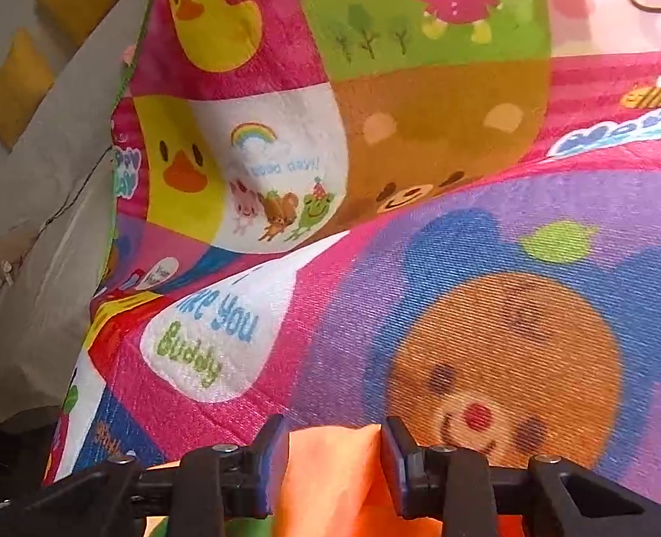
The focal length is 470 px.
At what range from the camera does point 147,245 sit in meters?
0.67

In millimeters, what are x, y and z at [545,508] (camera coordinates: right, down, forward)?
(37, 40, 68)

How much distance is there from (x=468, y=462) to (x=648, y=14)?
0.34m

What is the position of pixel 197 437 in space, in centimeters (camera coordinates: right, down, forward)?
(-6.9, 8.6, 22.7)

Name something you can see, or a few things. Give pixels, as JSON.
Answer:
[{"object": "sofa", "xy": [34, 292]}]

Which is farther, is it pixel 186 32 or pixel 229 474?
pixel 186 32

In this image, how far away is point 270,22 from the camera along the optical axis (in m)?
0.35

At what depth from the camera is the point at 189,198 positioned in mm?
605

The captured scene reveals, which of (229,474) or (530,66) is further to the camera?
(530,66)

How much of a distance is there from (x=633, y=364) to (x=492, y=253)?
0.213 ft

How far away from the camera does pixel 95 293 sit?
730mm

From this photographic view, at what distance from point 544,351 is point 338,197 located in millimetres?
327

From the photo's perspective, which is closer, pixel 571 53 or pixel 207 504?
pixel 207 504

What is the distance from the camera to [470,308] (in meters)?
0.16

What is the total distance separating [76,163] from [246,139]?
1080mm

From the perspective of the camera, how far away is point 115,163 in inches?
28.26

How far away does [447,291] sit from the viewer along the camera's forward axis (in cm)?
16.7

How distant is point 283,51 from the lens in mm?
373
